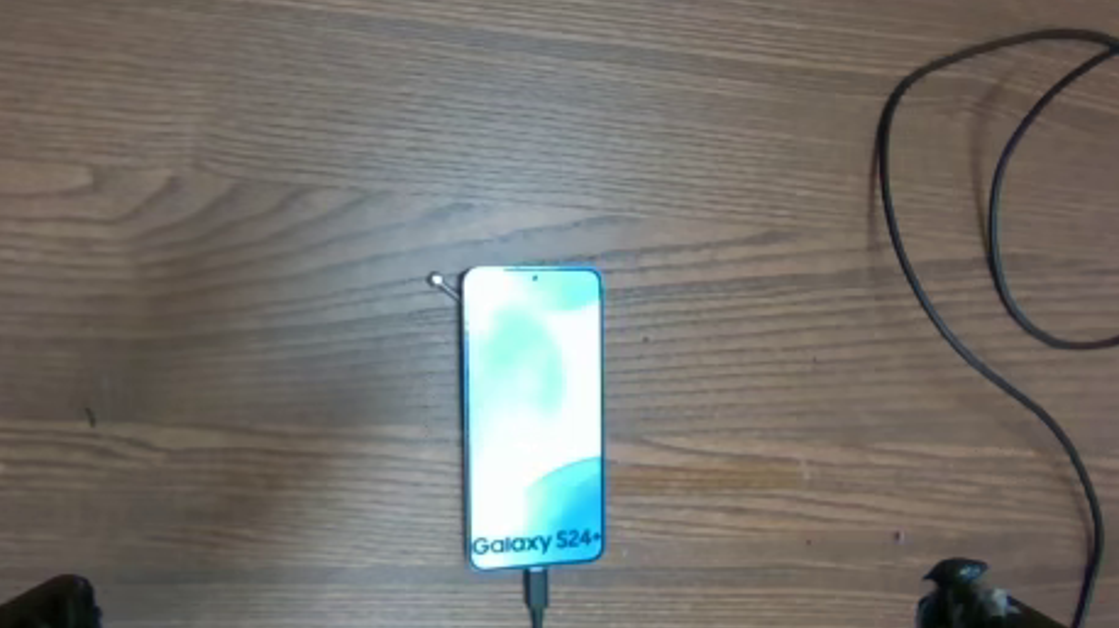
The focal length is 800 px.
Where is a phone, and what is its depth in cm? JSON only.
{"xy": [528, 304], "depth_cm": 41.2}
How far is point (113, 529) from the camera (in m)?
0.386
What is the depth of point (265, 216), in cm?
39.6
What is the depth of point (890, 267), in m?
0.467
